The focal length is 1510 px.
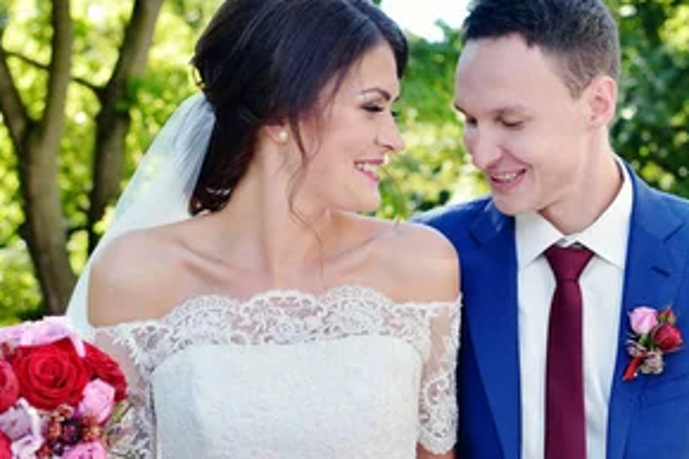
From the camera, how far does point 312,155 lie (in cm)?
275

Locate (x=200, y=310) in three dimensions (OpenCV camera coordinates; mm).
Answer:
(-261, 148, 2774)

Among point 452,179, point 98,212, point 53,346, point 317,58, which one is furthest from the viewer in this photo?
point 452,179

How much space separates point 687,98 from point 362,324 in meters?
11.0

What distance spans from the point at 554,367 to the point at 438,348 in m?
0.25

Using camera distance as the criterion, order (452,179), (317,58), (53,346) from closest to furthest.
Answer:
1. (53,346)
2. (317,58)
3. (452,179)

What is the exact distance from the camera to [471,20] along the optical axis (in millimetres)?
2893

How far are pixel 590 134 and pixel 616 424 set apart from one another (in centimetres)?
57

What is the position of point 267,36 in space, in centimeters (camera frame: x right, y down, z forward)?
(-14, -35, 277)

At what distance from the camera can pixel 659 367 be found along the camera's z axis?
2.72 meters

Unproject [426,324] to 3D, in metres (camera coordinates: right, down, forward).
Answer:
(0.16, 0.18, 2.90)

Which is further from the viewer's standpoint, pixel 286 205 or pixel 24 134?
pixel 24 134

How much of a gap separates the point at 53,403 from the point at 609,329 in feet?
3.76

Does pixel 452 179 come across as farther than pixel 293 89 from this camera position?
Yes

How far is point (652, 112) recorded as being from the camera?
1338 centimetres

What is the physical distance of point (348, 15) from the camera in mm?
2773

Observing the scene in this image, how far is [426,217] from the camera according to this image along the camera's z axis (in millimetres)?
3240

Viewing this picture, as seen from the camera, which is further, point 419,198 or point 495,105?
point 419,198

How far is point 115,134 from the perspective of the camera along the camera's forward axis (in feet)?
33.2

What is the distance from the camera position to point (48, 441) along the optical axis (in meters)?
2.17

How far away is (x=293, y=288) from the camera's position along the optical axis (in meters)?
2.84

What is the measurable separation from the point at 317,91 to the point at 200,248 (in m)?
0.39

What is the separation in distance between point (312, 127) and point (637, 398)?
78 cm
